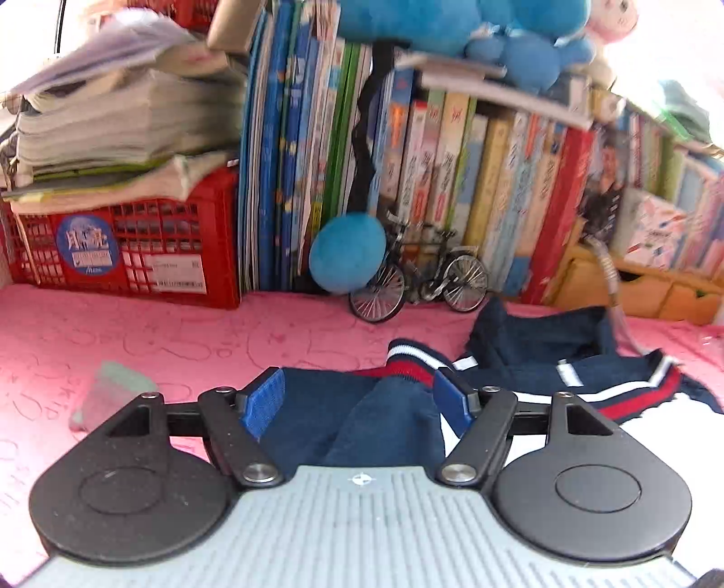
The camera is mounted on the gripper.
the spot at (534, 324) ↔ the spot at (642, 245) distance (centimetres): 22
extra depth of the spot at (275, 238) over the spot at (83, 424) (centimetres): 15
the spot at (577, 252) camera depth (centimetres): 35
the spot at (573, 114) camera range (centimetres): 28
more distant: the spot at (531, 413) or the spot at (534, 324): spot at (534, 324)
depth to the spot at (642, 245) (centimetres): 34
